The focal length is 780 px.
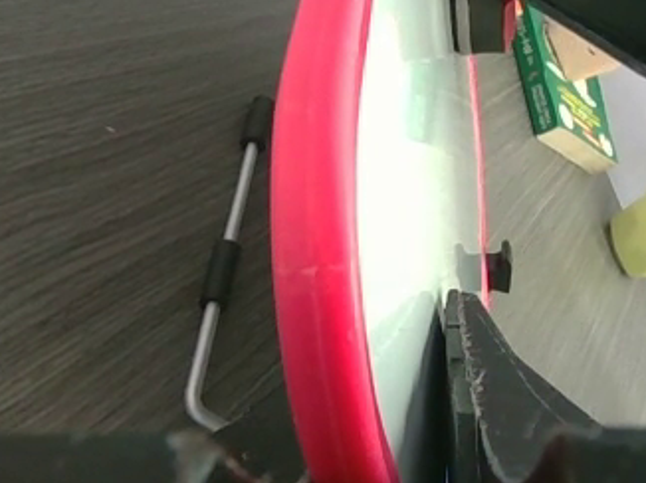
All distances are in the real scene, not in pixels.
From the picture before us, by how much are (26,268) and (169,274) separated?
0.051 metres

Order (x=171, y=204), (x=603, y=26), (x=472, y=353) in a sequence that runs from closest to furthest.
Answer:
(x=472, y=353) → (x=603, y=26) → (x=171, y=204)

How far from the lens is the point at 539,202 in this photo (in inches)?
22.80

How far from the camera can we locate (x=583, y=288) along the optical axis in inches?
23.56

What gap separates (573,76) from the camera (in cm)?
65.6

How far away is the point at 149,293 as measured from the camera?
0.869 feet

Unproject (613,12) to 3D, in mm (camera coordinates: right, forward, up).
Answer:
(91, 232, 72)

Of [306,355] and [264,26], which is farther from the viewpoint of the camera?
[264,26]

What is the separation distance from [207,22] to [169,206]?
0.302 feet

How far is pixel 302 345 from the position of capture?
0.242 feet

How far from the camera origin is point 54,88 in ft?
0.854

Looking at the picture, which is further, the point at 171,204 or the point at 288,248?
the point at 171,204

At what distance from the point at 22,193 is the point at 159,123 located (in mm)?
66

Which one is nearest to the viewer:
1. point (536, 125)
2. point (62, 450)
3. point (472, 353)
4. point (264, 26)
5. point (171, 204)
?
point (62, 450)

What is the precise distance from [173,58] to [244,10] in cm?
6.1

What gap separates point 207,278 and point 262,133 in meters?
0.077

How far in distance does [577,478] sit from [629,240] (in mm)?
699

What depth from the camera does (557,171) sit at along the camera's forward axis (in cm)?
63.7

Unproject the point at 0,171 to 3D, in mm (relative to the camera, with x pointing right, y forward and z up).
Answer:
(-91, 237, 21)

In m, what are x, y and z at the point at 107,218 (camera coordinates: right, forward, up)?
(-0.068, 0.261, 0.008)

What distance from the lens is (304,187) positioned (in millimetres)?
76

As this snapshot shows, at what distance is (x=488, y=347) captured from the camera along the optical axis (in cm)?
11.6
